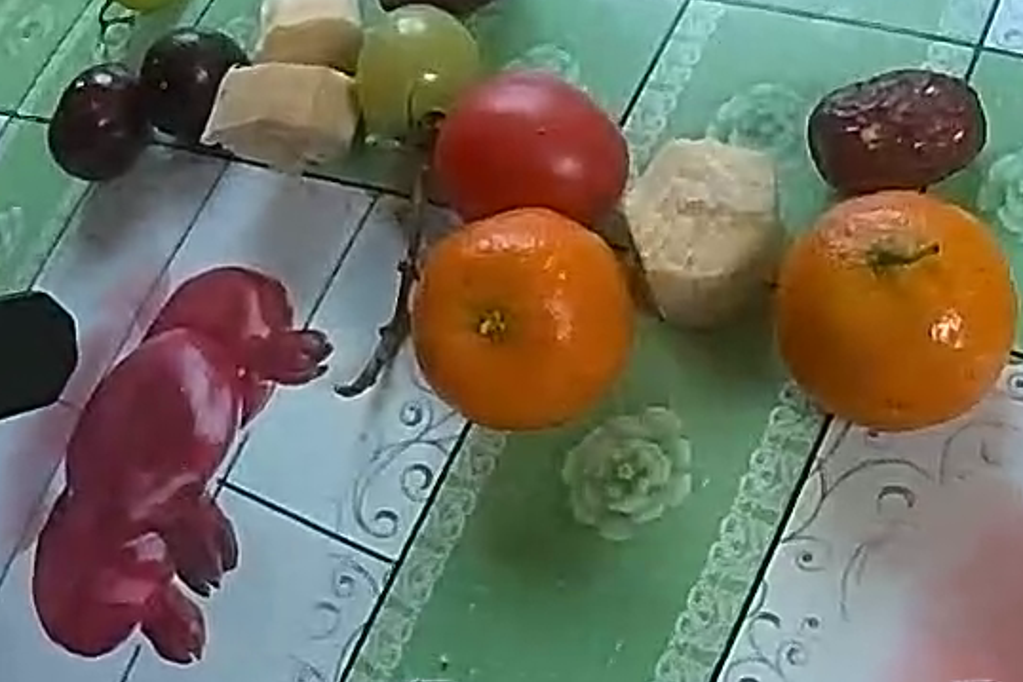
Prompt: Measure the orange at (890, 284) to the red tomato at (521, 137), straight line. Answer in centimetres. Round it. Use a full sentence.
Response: The red tomato at (521, 137) lies at a distance from the orange at (890, 284) of about 7 centimetres.

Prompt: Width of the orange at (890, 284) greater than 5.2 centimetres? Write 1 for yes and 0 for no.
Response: 0

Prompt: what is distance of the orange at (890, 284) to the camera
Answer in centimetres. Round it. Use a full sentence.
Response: From where the picture was taken, the orange at (890, 284) is about 16 centimetres away.

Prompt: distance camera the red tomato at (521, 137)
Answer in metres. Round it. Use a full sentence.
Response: The distance between the lens and the red tomato at (521, 137) is 0.20 metres.

